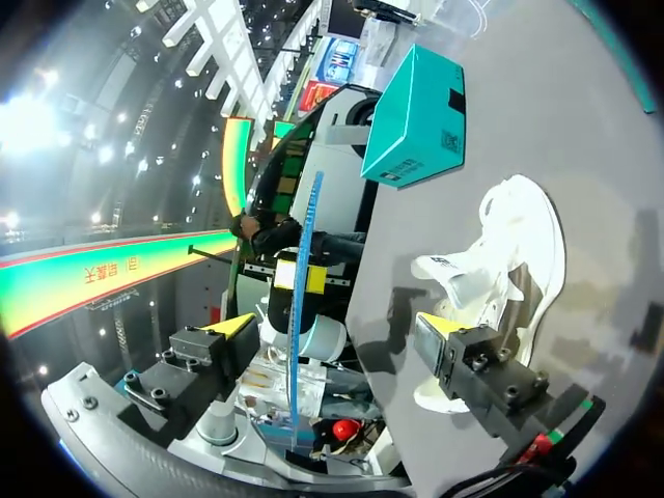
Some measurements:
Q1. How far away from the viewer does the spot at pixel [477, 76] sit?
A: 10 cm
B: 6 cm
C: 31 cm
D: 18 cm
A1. C

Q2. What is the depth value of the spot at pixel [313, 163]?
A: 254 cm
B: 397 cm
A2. A

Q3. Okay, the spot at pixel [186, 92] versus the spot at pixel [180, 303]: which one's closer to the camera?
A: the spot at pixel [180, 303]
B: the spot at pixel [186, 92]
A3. B

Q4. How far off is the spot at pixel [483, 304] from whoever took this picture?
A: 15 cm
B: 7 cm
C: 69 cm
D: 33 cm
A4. A

